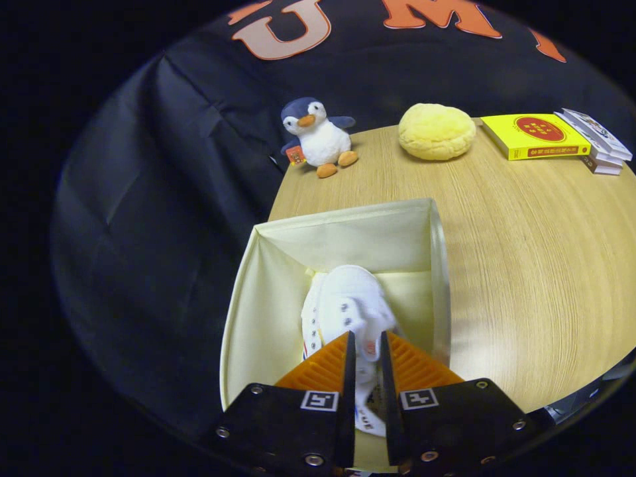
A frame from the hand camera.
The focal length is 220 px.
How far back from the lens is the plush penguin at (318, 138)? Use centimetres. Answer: Approximately 42.8 centimetres.
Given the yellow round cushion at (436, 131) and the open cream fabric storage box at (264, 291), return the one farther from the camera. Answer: The more distant is the yellow round cushion.
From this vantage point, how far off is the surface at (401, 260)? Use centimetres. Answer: About 25.4 centimetres from the camera.
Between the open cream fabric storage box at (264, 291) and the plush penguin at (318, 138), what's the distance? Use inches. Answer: approx 14.5 inches
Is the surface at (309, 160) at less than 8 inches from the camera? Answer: No
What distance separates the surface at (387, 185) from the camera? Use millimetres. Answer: I'd say 405 millimetres.
